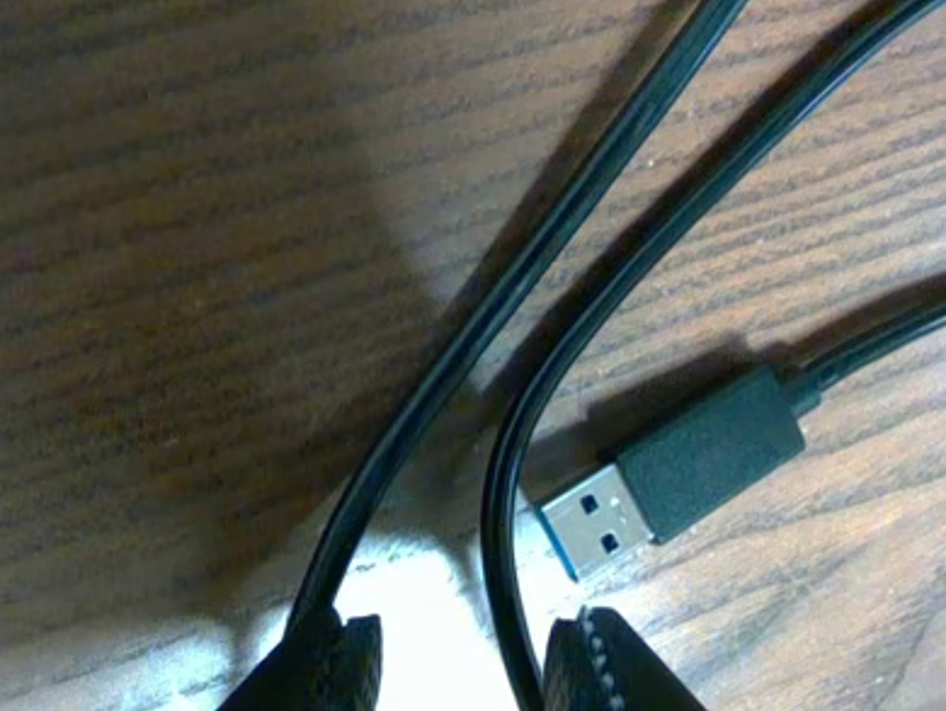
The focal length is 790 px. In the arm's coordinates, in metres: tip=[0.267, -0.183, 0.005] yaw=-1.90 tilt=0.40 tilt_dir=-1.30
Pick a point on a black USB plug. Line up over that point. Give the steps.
Black USB plug: at (731, 438)
Going straight down, the gripper lands at: (419, 588)
Error right in the image: about 0.044 m
Error up in the image: about 0.020 m
Image right, in the arm's axes = (cos(yaw), sin(yaw)) = (cos(-1.90), sin(-1.90)) = (-0.323, -0.946)
Image up, in the arm's axes = (-sin(yaw), cos(yaw)) = (0.946, -0.323)
Move = error right * image right + error up * image up = 0.044 * (-0.323, -0.946) + 0.020 * (0.946, -0.323) = (0.005, -0.048) m
Goal = tip + move = (0.267, -0.183) + (0.005, -0.048) = (0.272, -0.231) m
Length of the move = sqrt(0.005^2 + (-0.048)^2) = 0.048 m
Lined up to begin with (within 0.02 m)? 0.048 >= 0.02, so no
